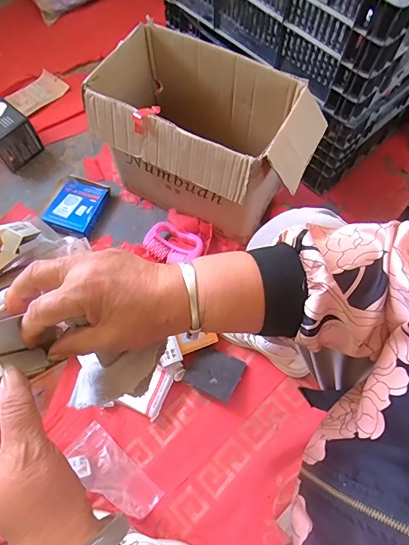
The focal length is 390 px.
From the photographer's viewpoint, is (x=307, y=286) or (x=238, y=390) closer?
(x=307, y=286)

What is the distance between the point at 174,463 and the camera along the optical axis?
733 millimetres

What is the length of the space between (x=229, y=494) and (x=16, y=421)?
58.4 cm

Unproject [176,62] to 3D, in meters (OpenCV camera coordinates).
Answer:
(-0.060, -0.444, 0.817)

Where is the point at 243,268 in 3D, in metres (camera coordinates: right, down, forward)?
(0.030, -0.003, 0.298)

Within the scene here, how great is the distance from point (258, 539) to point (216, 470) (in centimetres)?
12.9

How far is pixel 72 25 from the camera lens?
135.5cm

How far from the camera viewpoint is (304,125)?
0.692 meters

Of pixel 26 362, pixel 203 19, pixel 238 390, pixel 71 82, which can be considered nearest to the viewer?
pixel 26 362

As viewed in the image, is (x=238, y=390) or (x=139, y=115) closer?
(x=139, y=115)

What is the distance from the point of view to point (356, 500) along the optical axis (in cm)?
24.4

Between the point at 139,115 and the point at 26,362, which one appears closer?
the point at 26,362

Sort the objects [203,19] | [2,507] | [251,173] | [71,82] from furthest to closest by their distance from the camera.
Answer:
[71,82] > [203,19] > [251,173] > [2,507]

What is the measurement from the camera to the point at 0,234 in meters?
0.726

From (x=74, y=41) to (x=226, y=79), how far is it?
81.1 cm

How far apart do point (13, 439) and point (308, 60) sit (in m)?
0.815

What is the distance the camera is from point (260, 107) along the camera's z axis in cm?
80.9

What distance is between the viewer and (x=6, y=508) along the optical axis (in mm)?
229

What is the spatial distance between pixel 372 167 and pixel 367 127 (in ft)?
0.571

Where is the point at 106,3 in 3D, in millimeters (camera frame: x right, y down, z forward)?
(-359, -989, 1420)

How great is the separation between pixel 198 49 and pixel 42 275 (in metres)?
0.676

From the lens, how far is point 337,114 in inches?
31.02

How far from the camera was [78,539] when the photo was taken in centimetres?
23.9
